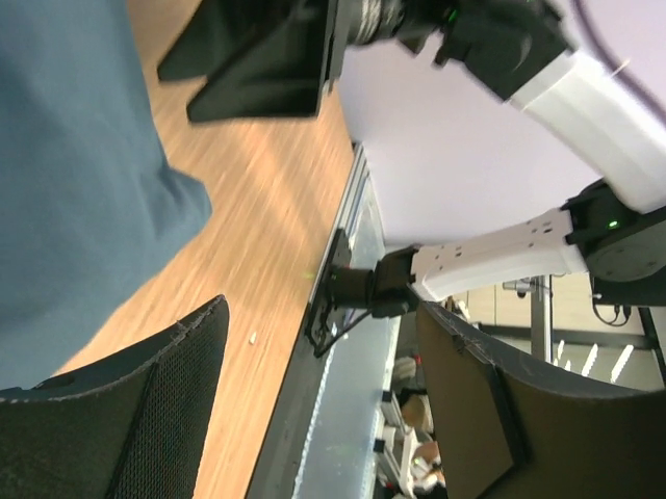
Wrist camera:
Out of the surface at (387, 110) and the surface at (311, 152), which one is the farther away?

The surface at (387, 110).

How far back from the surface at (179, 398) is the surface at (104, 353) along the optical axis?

Approximately 15.7 cm.

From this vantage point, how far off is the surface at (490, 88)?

Approximately 30.2 cm.

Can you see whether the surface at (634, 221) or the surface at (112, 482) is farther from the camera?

The surface at (634, 221).

